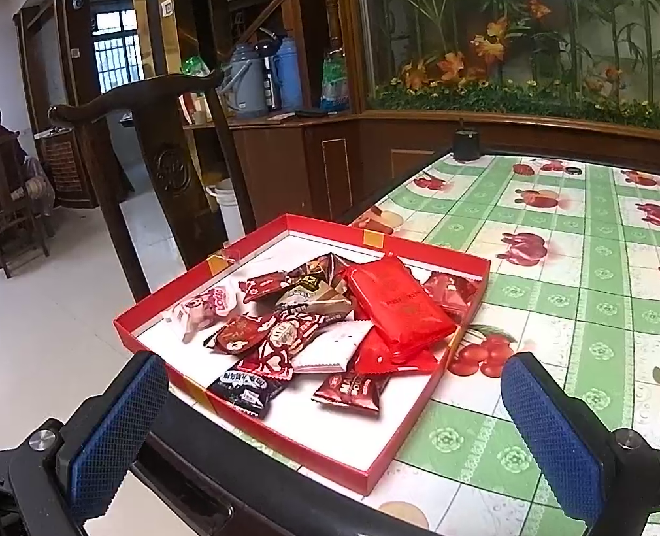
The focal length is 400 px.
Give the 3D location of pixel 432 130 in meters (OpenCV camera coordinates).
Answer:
(0.405, -0.535, 1.480)

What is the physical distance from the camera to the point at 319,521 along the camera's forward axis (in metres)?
0.197

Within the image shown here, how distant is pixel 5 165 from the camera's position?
2151 mm

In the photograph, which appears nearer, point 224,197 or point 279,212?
point 279,212

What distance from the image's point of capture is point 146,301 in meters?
0.357

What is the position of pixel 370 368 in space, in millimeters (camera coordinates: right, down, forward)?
(29, 74, 289)

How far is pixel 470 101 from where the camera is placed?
55.11 inches

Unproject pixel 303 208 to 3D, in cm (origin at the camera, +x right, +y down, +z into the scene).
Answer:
(-11.8, -26.6, 178.4)

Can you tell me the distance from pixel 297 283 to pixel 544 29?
1415mm

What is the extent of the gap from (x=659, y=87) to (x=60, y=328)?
2872 millimetres

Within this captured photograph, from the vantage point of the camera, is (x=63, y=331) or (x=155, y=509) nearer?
(x=155, y=509)

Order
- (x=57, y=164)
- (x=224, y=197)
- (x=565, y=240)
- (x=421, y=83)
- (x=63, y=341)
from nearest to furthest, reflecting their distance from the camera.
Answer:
(x=565, y=240)
(x=421, y=83)
(x=63, y=341)
(x=224, y=197)
(x=57, y=164)

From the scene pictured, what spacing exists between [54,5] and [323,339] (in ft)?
13.651

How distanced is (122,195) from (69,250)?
1.066 meters

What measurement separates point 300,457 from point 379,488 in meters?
0.052

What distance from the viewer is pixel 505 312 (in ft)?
1.163

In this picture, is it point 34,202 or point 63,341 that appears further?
point 34,202

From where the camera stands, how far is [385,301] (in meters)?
0.319

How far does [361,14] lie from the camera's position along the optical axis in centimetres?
143.9

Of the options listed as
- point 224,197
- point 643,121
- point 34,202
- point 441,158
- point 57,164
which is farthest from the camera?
point 57,164

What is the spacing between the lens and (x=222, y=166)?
2.173 meters

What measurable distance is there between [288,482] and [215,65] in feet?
7.670

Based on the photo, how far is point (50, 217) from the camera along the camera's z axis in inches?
135.10
